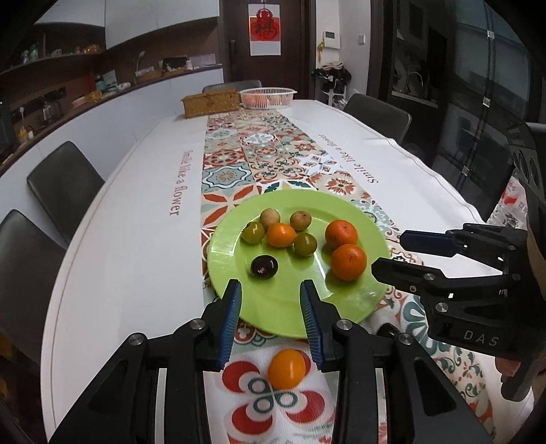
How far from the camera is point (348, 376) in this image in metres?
0.048

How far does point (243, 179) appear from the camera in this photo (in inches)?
14.88

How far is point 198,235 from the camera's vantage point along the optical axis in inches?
11.15

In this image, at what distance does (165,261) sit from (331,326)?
24.2 cm

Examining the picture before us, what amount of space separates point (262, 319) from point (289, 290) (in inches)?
1.91

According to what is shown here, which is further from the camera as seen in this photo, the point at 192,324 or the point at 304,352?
the point at 304,352

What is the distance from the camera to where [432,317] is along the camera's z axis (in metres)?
0.070

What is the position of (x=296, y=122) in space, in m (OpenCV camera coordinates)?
(0.090, -0.379, 0.651)

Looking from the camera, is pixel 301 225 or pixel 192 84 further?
pixel 192 84

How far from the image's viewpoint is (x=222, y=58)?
1426 millimetres

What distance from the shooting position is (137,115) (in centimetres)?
134.4

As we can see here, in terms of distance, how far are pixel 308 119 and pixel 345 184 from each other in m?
0.461

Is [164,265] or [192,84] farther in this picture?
[192,84]

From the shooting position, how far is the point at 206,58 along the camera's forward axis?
1.364 metres

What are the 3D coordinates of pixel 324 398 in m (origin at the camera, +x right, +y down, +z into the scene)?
(0.048, 0.148, 0.139)

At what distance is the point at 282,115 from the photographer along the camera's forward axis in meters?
0.723

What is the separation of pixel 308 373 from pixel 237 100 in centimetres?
96.4

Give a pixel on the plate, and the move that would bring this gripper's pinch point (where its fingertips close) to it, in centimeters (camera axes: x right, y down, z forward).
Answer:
(273,307), offset (0.3, 3.8, 6.4)

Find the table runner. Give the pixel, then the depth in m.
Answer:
(259, 150), 0.474 m
